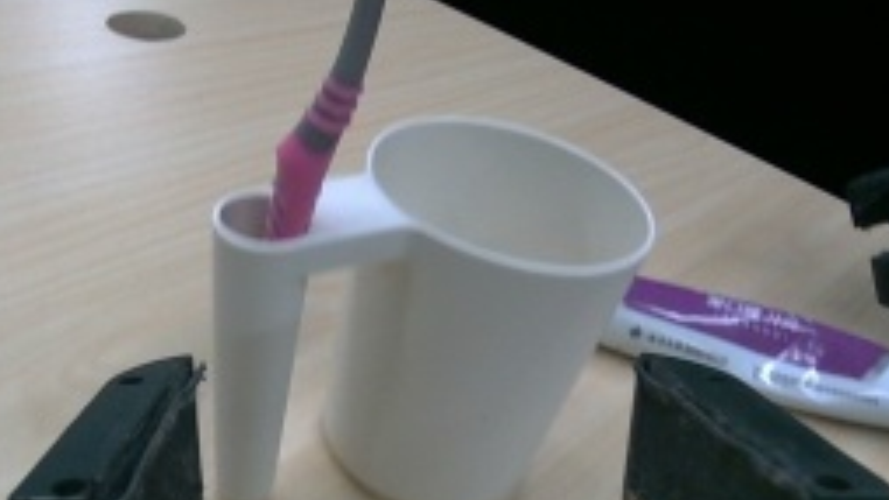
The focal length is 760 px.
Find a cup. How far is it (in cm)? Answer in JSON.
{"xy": [432, 417], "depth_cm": 20.8}
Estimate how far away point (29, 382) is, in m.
0.25
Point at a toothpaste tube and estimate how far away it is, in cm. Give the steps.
Position in the image: (813, 365)
Edge pixels: (841, 417), (866, 340)
Apparent size = √((866 - 841)² + (417 - 340)²) = 81 px
Actual size ≈ 3.2 cm
Depth = focal length · actual size / apparent size = 760 · 3.2 / 81 = 30.0 cm
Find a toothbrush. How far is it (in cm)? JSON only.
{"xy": [309, 148], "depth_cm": 14.8}
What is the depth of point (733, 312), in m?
0.30
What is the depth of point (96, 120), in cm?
38.2
